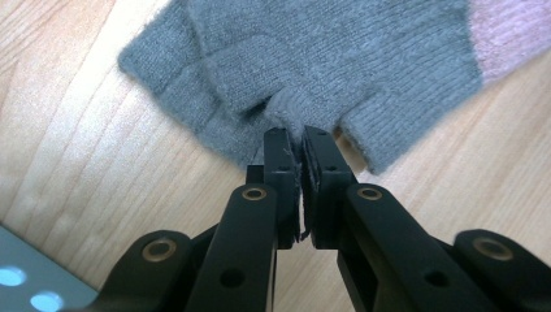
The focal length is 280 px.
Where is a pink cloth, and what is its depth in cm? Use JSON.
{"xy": [510, 22], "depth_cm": 12.7}
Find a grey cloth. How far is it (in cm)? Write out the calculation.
Position in the image: (361, 66)
Edges: (148, 86), (480, 86)
Apparent span = 480 − 148 = 332 px
Real span ≈ 14.7 cm
Distance from the camera = focal length × real span ÷ apparent span = 280 × 14.7 ÷ 332 = 12.4 cm
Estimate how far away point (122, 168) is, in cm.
11.8
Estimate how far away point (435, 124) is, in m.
0.13
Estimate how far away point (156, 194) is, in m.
0.12
